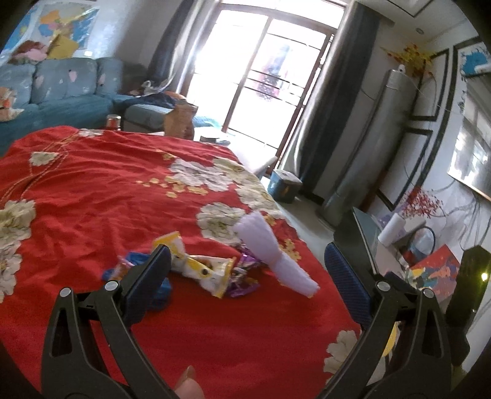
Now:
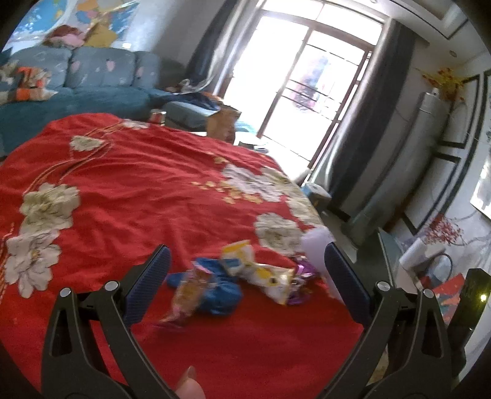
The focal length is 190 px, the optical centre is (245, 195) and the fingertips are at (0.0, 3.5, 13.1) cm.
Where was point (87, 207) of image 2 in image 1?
[42, 217]
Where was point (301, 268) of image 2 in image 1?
[244, 257]
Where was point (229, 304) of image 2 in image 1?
[158, 297]
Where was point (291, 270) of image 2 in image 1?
[232, 260]
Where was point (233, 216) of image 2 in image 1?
[174, 209]
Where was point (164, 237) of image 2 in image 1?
[103, 236]
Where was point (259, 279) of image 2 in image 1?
[191, 271]
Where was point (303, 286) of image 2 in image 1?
[245, 276]
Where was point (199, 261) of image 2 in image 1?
[128, 256]
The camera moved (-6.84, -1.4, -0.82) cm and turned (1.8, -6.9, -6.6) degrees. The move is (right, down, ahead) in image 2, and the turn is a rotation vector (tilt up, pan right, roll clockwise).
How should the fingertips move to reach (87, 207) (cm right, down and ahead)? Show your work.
Match in image 1: (42, 217)
Lens distortion: too large to triangulate
Estimated depth ≈ 20.7 cm
Right of the camera ≈ -23.2 cm
Down from the camera ≈ 1.8 cm
From the fingertips = (right, down, depth) - fingertips = (-23.2, 1.8, 20.7) - (0.0, 3.5, 13.1) = (-23.2, -1.7, 7.6) cm
Between the fingers? no
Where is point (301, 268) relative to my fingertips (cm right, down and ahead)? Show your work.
Match in image 1: (244, 257)
Lens distortion: too large to triangulate
Estimated depth ≈ 27.3 cm
Right of the camera ≈ 8.8 cm
Down from the camera ≈ 11.5 cm
From the fingertips = (right, down, depth) - fingertips = (8.8, 11.5, 27.3) - (0.0, 3.5, 13.1) = (8.8, 8.0, 14.2) cm
Between the fingers? no
